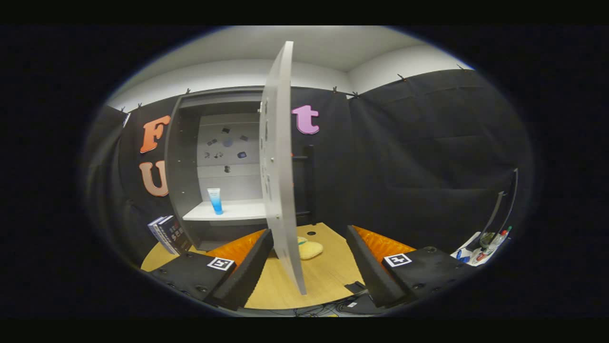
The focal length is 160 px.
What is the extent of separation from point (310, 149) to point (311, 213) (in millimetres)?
544

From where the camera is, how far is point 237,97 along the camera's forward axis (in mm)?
577

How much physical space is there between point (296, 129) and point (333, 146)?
316mm

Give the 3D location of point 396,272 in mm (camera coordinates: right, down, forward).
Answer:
(51, 62, 62)

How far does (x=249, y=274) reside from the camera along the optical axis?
78 mm

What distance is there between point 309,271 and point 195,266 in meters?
0.669

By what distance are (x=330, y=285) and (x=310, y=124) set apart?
1.129 meters

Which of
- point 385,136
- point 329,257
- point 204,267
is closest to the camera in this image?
point 204,267

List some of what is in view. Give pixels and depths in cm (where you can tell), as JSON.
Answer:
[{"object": "grey cabinet", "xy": [183, 157]}, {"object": "wooden table", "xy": [323, 281], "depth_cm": 50.5}, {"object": "yellow plush toy", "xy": [309, 248], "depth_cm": 73.2}, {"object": "white shelf", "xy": [242, 209]}]

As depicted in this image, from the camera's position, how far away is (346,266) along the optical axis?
604mm

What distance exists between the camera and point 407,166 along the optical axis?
87.7 cm

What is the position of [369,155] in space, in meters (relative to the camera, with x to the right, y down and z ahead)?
(0.490, -0.204, 1.143)

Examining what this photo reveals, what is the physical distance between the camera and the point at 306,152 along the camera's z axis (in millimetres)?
1093

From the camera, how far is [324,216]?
1186 millimetres

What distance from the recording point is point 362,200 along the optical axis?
1223mm

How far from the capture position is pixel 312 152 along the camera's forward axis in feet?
3.572

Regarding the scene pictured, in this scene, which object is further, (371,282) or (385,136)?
(385,136)

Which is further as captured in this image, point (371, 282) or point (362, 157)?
point (362, 157)
